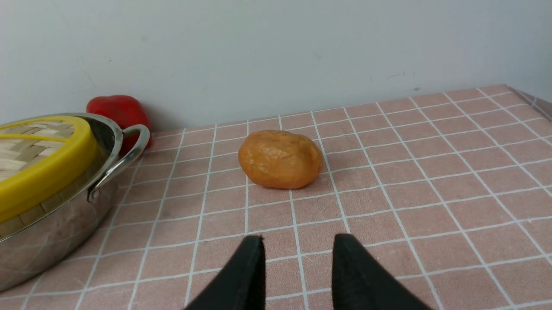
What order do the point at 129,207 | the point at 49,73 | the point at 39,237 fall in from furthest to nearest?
the point at 49,73, the point at 129,207, the point at 39,237

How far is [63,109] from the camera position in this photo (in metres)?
0.531

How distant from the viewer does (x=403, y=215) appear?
1.082 ft

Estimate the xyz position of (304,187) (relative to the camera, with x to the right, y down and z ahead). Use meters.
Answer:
(0.027, 0.029, 0.383)

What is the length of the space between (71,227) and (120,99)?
0.209m

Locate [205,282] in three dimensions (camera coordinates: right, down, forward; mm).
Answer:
(-54, 95, 298)

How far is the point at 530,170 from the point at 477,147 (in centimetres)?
5.4

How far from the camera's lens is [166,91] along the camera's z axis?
518mm

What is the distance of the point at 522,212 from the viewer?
313mm

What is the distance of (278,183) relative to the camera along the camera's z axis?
37.2 centimetres

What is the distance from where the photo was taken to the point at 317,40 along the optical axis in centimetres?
48.3

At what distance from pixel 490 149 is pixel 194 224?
0.297 m

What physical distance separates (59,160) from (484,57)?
49.3 cm

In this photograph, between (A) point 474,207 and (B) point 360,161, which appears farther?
(B) point 360,161

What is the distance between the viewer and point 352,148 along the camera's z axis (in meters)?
0.427

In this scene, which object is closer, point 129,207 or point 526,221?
point 526,221

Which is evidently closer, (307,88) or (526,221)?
(526,221)

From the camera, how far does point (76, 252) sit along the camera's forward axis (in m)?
0.351

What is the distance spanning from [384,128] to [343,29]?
0.133 m

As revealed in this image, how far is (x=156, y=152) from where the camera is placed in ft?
1.604

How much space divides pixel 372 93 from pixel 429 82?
7.4cm

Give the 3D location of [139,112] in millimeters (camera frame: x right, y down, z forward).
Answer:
(-174, -59, 499)

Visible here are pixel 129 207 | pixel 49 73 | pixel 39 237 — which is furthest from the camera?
pixel 49 73
